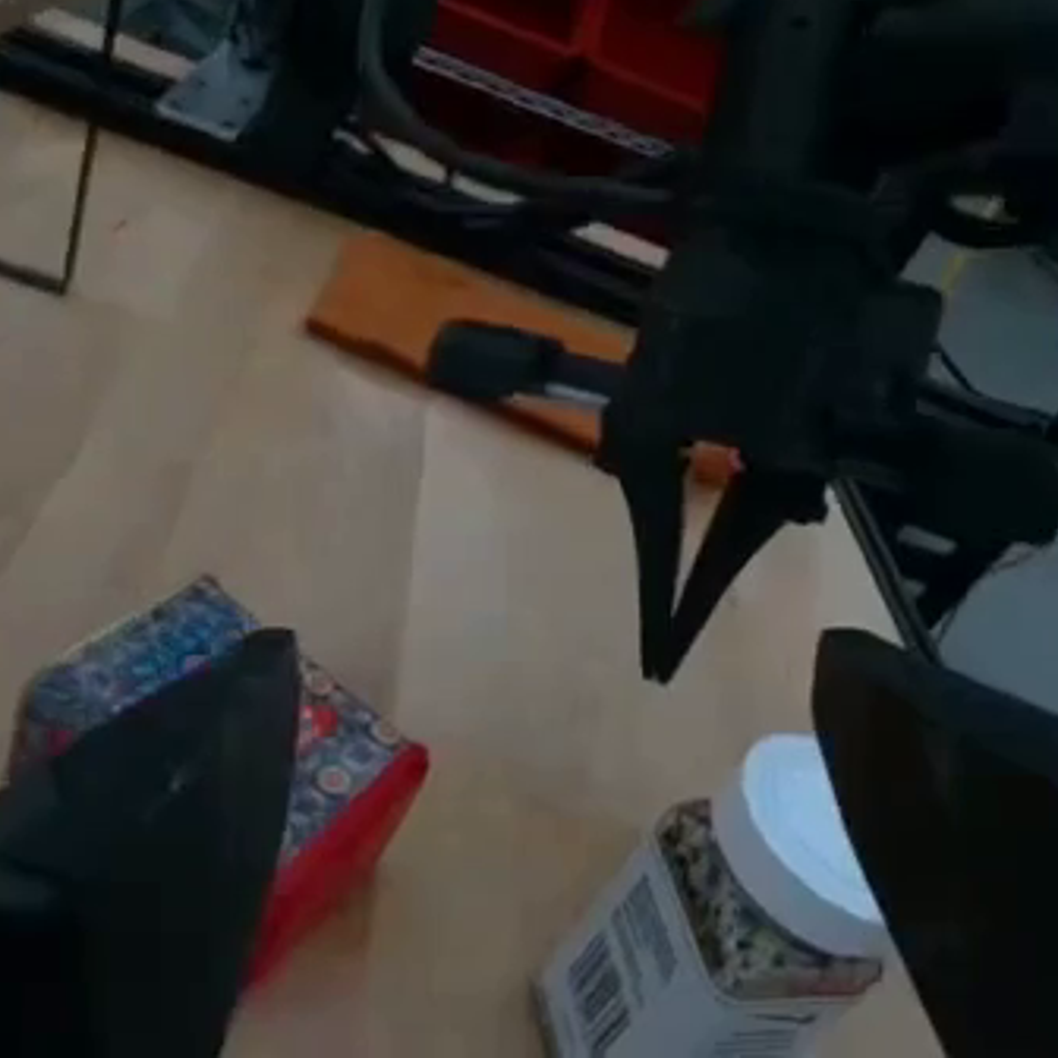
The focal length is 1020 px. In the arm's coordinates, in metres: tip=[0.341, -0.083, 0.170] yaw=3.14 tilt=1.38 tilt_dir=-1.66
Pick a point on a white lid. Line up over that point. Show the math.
White lid: at (782, 836)
Spot straight below the gripper: below the image
Gap right in the image: about 0.080 m
Gap up in the image: about 0.050 m
Image right, in the arm's axes = (cos(yaw), sin(yaw)) = (cos(3.14), sin(3.14)) = (-1.000, 0.002)
Image up, in the arm's axes = (-sin(yaw), cos(yaw)) = (-0.002, -1.000)
Move = gap right * image right + gap up * image up = 0.080 * (-1.000, 0.002) + 0.050 * (-0.002, -1.000) = (-0.080, -0.050) m
Target = tip + move = (0.341, -0.083) + (-0.080, -0.050) = (0.261, -0.133) m
Distance to move = sqrt((-0.080)^2 + (-0.050)^2) = 0.094 m
Lined up before the move (within 0.02 m)? 0.094 >= 0.02, so no
